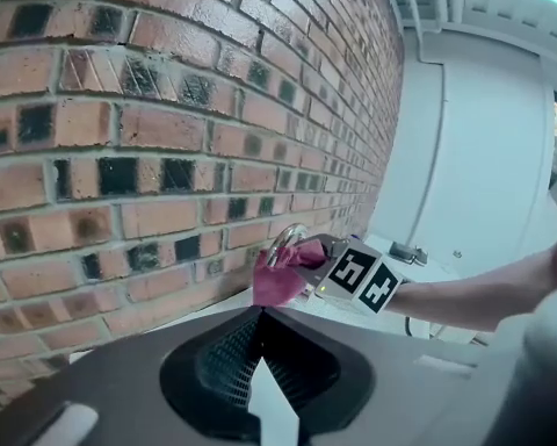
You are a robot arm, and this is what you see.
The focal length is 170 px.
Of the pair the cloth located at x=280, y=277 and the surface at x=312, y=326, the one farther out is the cloth located at x=280, y=277.
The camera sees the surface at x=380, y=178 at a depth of 118.8 centimeters.
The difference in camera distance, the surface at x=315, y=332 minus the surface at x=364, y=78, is -44.6 centimeters.
